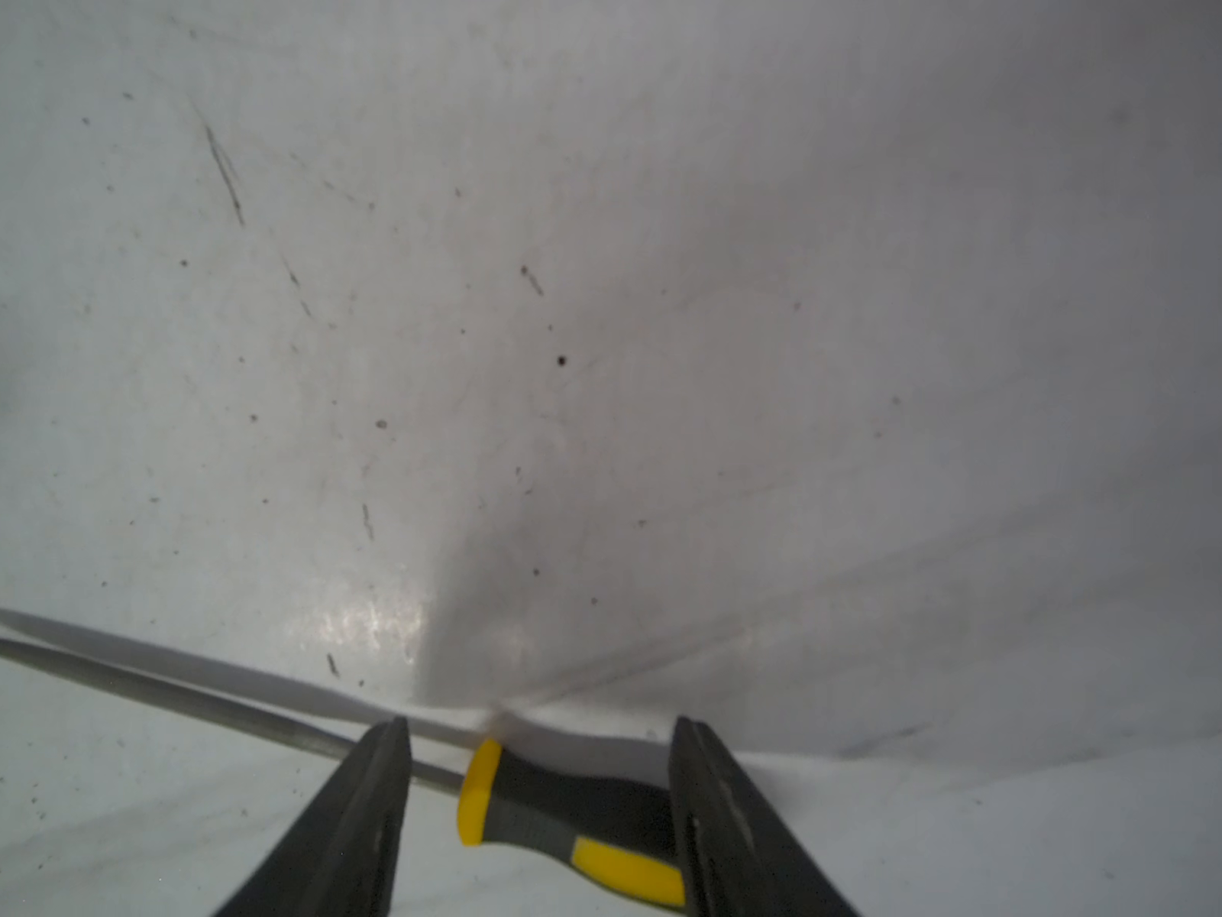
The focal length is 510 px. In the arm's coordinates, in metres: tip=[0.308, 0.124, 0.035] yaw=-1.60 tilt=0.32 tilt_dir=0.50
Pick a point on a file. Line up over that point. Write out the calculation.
File: pixel (564, 801)
Spot straight below the gripper: (562, 679)
Error right in the picture ≈ 0.002 m
Error up in the picture ≈ -0.023 m
Picture right, in the arm's axes = (cos(yaw), sin(yaw)) = (cos(-1.60), sin(-1.60)) = (-0.029, -1.000)
Picture up, in the arm's axes = (-sin(yaw), cos(yaw)) = (1.000, -0.029)
Move = error right × picture right + error up × picture up = 0.002 × (-0.029, -1.000) + (-0.023) × (1.000, -0.029) = (-0.023, -0.001) m
Goal = tip + move = (0.308, 0.124) + (-0.023, -0.001) = (0.285, 0.123) m
Distance to move = √((-0.023)² + (-0.001)²) = 0.023 m
Already lined up (within 0.02 m)? 0.023 ≥ 0.02, so no
